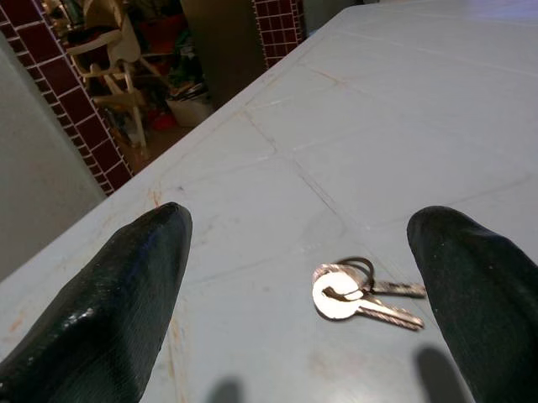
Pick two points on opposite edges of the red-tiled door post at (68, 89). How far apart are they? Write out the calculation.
Actual size ~ 6.5 cm
Edge pixels: (47, 102), (81, 83)
Size in pixels = sqrt((81 - 47)**2 + (102 - 83)**2) = 39 px
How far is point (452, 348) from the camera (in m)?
0.081
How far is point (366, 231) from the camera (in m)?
0.199
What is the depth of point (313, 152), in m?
0.283
